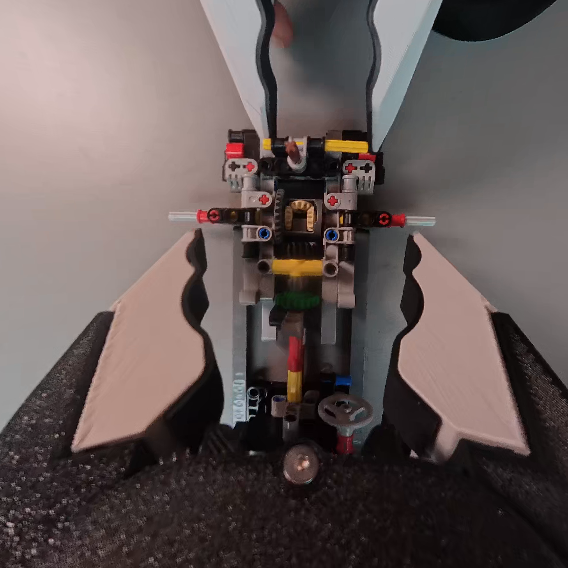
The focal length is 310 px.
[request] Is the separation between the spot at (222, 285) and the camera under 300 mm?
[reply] Yes
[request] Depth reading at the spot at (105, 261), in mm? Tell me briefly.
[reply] Roughly 192 mm from the viewpoint.
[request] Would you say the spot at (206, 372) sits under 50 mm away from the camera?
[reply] No
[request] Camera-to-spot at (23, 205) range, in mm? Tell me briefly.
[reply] Looks like 193 mm.
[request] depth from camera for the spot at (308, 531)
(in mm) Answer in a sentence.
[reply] The camera is 47 mm from the spot at (308, 531).
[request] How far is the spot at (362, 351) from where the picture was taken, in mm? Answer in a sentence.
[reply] The camera is 170 mm from the spot at (362, 351).
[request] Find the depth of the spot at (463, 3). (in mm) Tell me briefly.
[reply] About 133 mm.
